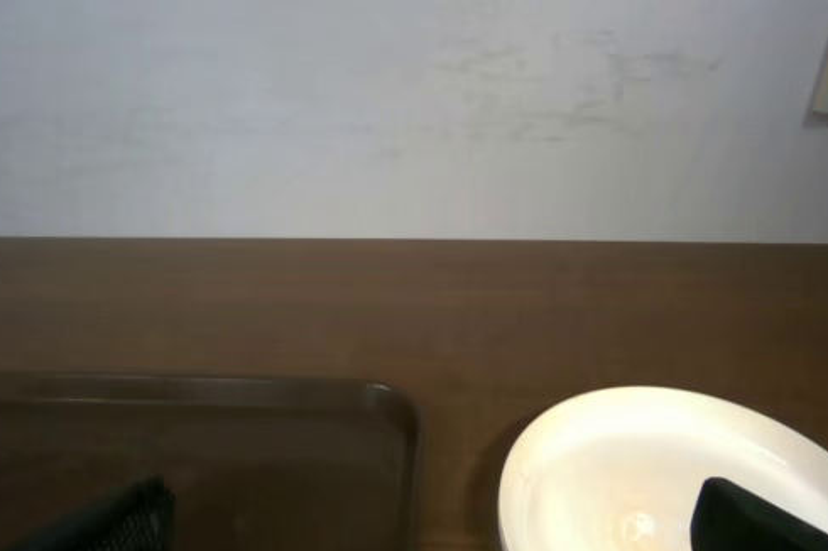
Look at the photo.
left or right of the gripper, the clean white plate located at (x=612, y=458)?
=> right
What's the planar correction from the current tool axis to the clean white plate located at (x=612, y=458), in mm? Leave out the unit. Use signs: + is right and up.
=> [105, -143]
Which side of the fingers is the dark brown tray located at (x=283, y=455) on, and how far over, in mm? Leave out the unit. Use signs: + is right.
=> -91
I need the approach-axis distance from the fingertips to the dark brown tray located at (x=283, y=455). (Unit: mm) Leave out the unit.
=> 195
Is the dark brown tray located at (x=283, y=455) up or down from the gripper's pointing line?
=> down
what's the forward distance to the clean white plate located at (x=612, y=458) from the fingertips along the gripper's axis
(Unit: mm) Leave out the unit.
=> 180
